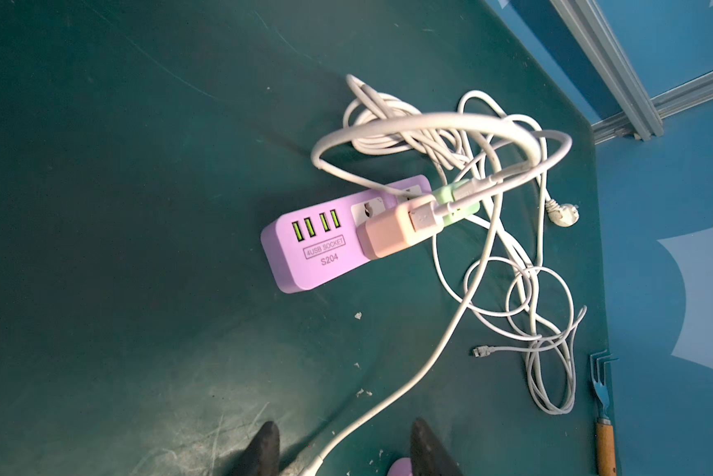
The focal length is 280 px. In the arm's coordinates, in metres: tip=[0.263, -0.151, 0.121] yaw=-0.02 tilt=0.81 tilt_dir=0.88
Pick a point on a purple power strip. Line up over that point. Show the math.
Purple power strip: at (310, 240)
Where the gripper would land: (254, 369)
Gap right in the image ~ 0.022 m
Gap up in the image ~ 0.077 m
Image right, in the arm's axes = (cos(yaw), sin(yaw)) = (cos(-0.02), sin(-0.02)) = (1.000, -0.020)
Image up, in the arm's axes = (-sin(yaw), cos(yaw)) = (0.020, 1.000)
Move = gap right * image right + gap up * image up = 0.022 * (1.000, -0.020) + 0.077 * (0.020, 1.000) = (0.024, 0.077) m
Goal = tip + move = (0.263, -0.151) + (0.024, 0.077) = (0.287, -0.074) m
Distance to move = sqrt(0.024**2 + 0.077**2) = 0.081 m
Lined up before the move (within 0.02 m)? 0.081 >= 0.02, so no
